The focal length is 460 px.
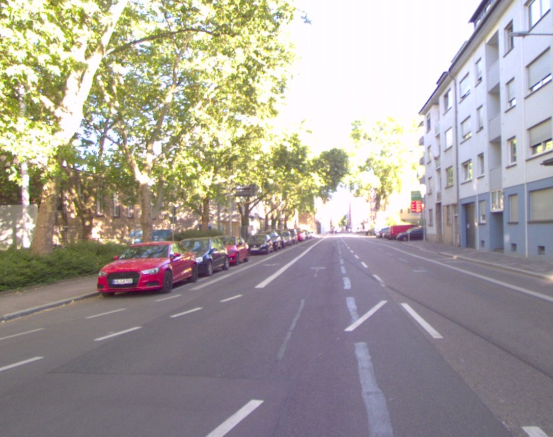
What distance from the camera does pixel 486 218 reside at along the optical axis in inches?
1048

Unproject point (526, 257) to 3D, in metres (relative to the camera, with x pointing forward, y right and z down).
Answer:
(19.86, 11.47, 1.79)

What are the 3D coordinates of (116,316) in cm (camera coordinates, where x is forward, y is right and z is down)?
(1046, -336, 214)

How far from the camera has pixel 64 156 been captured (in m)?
14.3

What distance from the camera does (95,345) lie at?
770 cm

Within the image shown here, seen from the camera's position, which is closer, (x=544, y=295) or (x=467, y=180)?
(x=544, y=295)

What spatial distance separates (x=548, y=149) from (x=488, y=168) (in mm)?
6991

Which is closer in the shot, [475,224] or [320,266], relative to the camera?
[320,266]

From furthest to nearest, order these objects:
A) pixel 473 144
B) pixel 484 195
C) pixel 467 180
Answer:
1. pixel 467 180
2. pixel 473 144
3. pixel 484 195

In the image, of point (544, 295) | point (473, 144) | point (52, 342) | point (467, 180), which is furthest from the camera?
point (467, 180)

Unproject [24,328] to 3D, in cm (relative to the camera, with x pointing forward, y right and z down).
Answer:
(969, -486, 218)

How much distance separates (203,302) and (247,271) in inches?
341

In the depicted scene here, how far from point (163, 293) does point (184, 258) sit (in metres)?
2.18

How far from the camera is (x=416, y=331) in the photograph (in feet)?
23.7

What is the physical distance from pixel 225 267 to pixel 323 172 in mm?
39729

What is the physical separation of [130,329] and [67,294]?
601 cm

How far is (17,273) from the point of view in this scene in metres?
13.9

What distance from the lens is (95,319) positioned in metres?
10.1

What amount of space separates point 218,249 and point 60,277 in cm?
580

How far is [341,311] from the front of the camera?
9.36 m

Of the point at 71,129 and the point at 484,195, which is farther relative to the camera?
the point at 484,195

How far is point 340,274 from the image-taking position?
16.6m

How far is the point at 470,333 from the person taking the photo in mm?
6938
